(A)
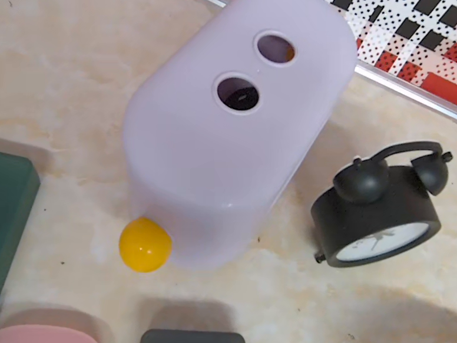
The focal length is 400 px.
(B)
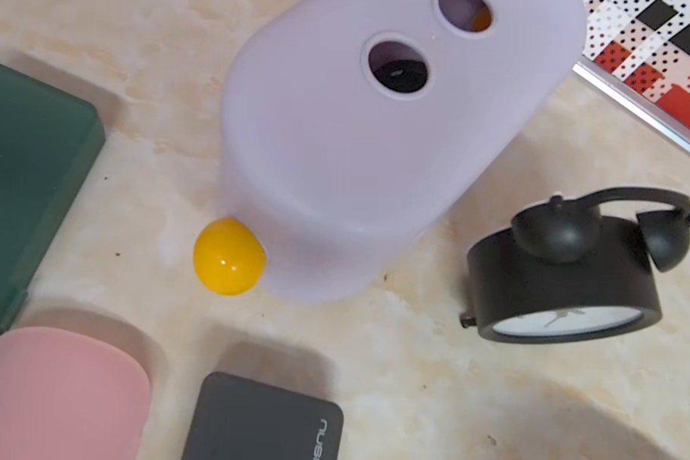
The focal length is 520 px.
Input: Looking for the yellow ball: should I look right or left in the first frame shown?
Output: Left.
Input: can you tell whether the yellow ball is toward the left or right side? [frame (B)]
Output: Left.
